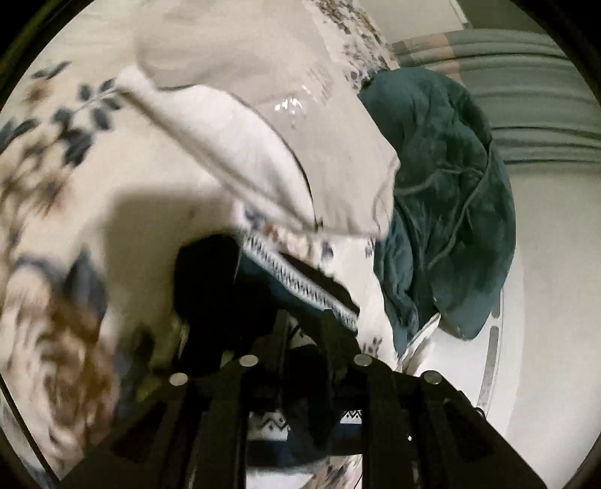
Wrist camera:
Query: Checking: how far is the surface at x=339, y=205 from my camera right now, in cm? Round it.
Result: 21 cm
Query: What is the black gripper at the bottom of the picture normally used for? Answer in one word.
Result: Grasping
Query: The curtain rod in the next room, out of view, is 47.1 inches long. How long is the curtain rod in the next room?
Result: The curtain rod is 47.1 inches long.
Query: Going by depth from the camera, is the surface at x=129, y=362 the nearer one relative to the surface at x=346, y=175?
Result: yes
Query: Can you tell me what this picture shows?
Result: A black gripper reaches over a floral-patterned fabric with a dark patterned cloth, a beige fabric item and a dark green fabric item lying on it.
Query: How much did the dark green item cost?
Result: I can't tell its price from the photo.
Query: Please report how much more distance separates the camera from the dark green fleece @ x=450, y=210 than from the surface at x=239, y=176. Answer in cm. Round it.
Result: 36 cm
Query: What's the camera depth reading for the surface at x=144, y=318, in cm? Round it.
Result: 14 cm
